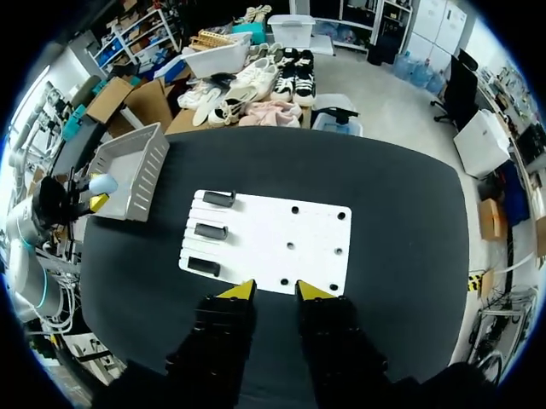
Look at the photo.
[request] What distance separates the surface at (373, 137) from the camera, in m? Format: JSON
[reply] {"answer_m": 1.243}
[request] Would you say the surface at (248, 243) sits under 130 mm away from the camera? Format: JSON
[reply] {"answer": false}
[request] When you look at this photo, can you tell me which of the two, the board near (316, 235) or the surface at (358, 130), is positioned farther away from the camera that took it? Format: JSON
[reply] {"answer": "surface at (358, 130)"}
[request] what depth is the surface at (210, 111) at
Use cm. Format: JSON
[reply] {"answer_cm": 69.4}
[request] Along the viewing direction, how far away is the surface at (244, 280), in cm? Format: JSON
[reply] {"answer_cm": 28.1}
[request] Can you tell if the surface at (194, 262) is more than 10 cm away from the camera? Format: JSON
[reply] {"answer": true}
